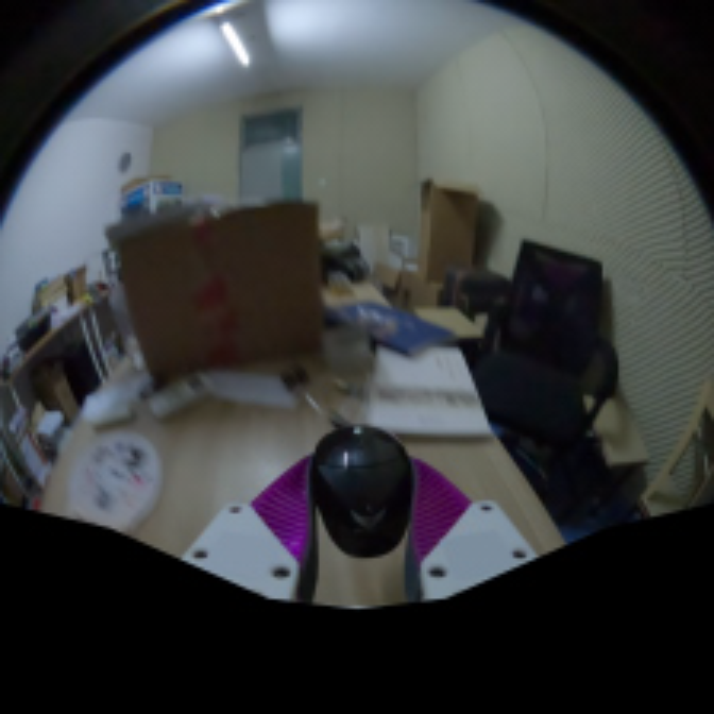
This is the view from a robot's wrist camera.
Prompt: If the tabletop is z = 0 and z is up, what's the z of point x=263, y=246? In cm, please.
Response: Measured up from the tabletop, point x=263, y=246 is at 23.3 centimeters.

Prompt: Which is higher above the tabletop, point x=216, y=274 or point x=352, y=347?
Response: The one that's higher is point x=216, y=274.

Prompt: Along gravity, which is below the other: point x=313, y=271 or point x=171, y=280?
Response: The one that's lower is point x=313, y=271.

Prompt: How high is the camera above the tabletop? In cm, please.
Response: The camera is 28.6 centimeters above the tabletop.

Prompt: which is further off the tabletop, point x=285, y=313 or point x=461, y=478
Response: Of point x=285, y=313 and point x=461, y=478, point x=285, y=313 is higher.

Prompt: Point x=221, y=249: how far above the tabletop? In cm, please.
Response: Point x=221, y=249 is 24.1 centimeters above the tabletop.

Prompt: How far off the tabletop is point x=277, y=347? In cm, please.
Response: Measured up from the tabletop, point x=277, y=347 is at 2.4 centimeters.

